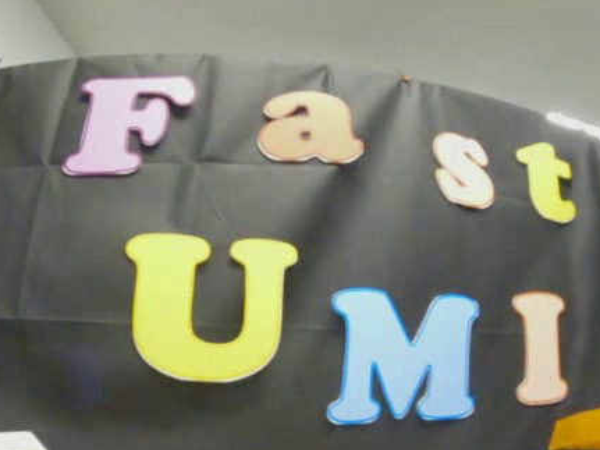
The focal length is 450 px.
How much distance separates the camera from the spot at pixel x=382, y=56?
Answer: 260.3 centimetres
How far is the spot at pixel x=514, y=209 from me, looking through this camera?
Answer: 111.8 centimetres
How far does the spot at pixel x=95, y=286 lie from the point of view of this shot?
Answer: 85.5 centimetres
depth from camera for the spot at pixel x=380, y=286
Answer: 97.9 centimetres
